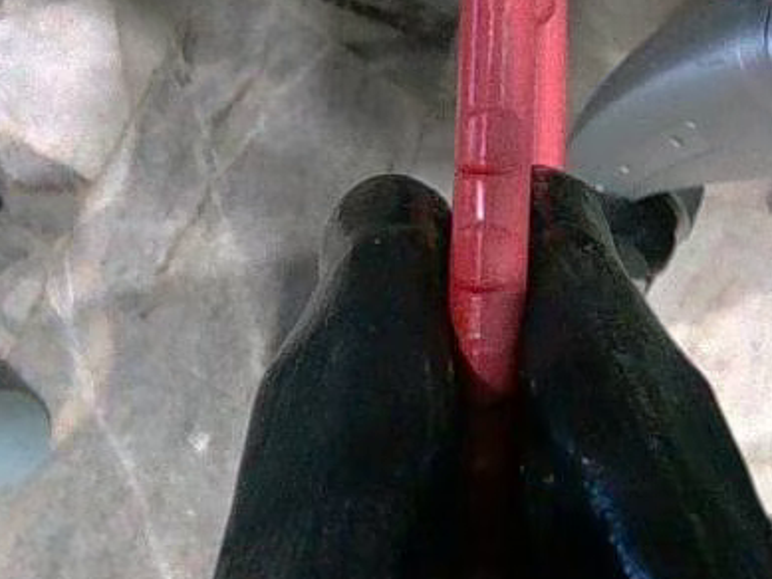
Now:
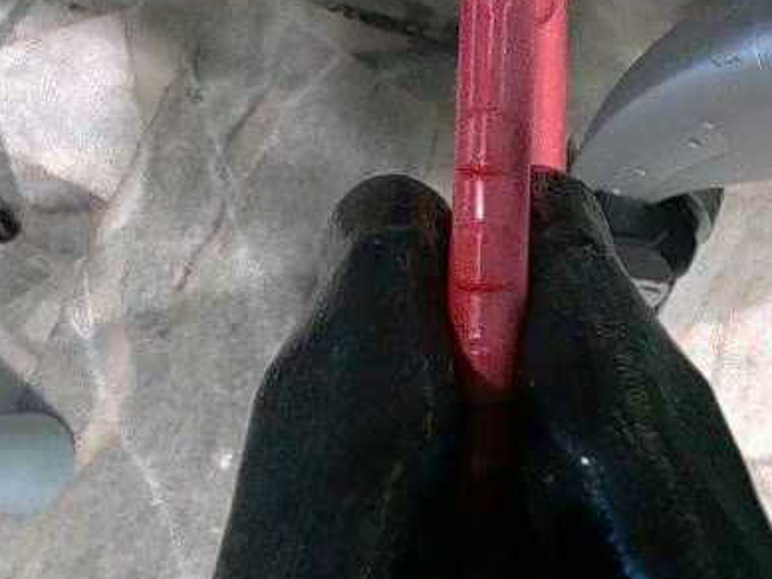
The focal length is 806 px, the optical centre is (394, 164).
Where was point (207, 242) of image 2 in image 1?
[191, 226]
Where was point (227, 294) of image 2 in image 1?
[209, 278]
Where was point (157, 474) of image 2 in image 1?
[133, 455]
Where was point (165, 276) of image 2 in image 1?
[148, 258]
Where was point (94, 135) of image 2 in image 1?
[80, 114]
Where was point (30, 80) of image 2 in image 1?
[17, 55]
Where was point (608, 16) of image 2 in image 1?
[597, 18]
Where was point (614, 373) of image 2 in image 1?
on the gripper
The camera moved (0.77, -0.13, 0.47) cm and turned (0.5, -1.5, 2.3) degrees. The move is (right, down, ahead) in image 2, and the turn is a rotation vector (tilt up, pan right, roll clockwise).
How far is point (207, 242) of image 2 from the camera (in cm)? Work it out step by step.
Match in image 1: (191, 226)
Lens distortion: small
Corrected for the turn = (191, 226) rotated by (-0.5, 1.5, -2.3) degrees = (216, 240)
Shift in x = 216 - 207 = 9 px, too small to triangulate
Estimated depth ≈ 81.7 cm
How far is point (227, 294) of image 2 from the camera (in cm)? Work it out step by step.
Match in image 1: (209, 278)
Lens distortion: small
Corrected for the turn = (209, 278) rotated by (-0.5, 1.5, -2.3) degrees = (236, 291)
Shift in x = 236 - 227 = 9 px, too small to triangulate
Estimated depth ≈ 79.7 cm
